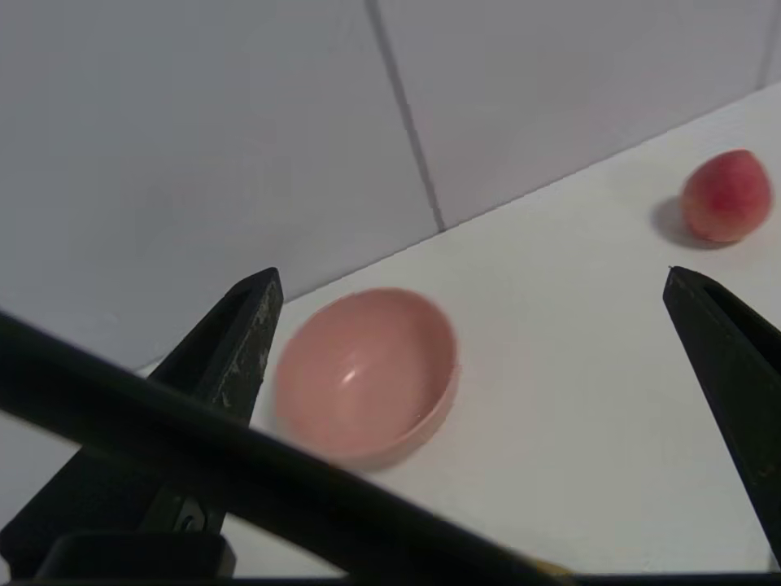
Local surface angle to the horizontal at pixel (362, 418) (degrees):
4
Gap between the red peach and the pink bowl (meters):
0.233
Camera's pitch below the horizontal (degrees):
45
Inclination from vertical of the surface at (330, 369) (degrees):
34
